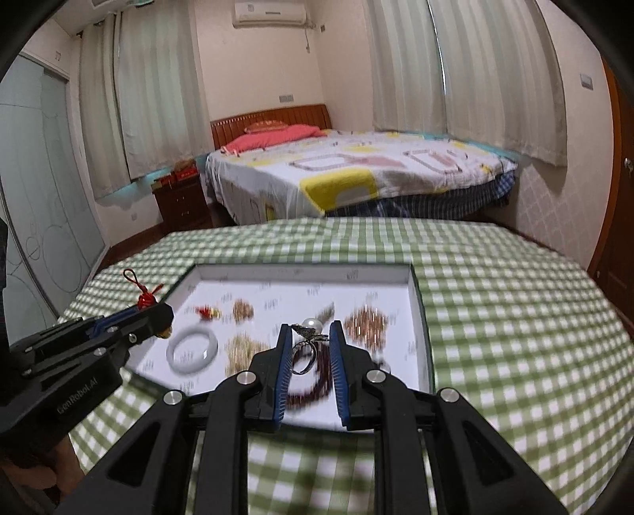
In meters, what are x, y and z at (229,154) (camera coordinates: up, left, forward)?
(0.999, 0.677, 1.822)

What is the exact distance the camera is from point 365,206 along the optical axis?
62.6cm

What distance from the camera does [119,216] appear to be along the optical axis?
1903mm

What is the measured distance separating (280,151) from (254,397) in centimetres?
145.0

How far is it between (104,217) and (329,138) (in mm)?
2351

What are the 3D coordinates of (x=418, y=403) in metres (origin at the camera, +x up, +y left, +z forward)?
(-0.043, -0.035, 0.064)

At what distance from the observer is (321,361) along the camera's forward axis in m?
0.223

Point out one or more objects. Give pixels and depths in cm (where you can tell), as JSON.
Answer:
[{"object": "pale jade bangle", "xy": [191, 350]}, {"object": "white pearl", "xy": [312, 324]}, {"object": "tray", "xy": [421, 329], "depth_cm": 21.4}]

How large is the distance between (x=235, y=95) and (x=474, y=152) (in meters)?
2.259

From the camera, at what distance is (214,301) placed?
1.087 ft

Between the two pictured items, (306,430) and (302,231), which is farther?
(302,231)

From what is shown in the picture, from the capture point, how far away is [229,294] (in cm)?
33.9

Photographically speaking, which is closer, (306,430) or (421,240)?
(306,430)

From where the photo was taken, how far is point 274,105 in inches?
86.55

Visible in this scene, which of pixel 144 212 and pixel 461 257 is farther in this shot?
pixel 144 212

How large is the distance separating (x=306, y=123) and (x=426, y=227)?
2.511 meters

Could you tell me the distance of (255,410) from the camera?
0.212 ft

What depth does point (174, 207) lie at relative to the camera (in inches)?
74.19
